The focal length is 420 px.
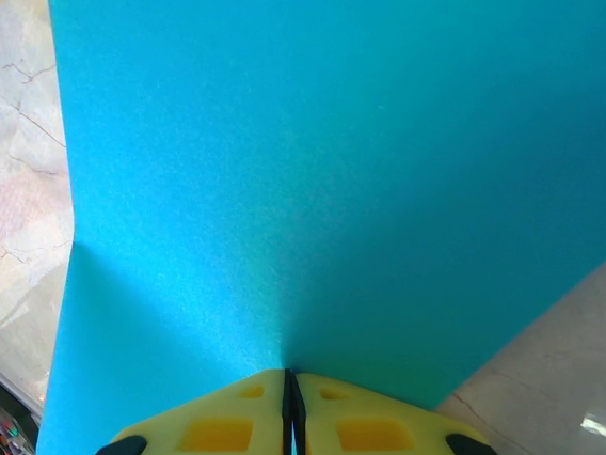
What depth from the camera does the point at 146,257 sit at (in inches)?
3.83

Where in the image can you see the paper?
[327, 168]

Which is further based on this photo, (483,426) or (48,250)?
(48,250)

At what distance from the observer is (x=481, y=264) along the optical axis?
55 millimetres

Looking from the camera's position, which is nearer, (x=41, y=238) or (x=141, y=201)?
(x=141, y=201)

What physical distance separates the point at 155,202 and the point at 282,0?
0.050 m

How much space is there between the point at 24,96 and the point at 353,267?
0.089 m

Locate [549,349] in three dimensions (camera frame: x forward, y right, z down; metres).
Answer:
(0.056, 0.033, 0.016)

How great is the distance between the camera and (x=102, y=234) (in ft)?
0.341

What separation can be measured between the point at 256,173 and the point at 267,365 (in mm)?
46

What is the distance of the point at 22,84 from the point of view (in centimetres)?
9.5

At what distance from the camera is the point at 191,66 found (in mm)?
65

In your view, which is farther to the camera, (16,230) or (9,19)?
(16,230)

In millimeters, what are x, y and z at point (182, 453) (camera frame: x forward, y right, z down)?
(58, -17, 32)

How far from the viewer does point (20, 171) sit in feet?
0.387

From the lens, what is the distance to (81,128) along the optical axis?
90 millimetres

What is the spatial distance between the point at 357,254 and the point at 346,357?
0.023 m

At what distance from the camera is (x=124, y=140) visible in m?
0.083
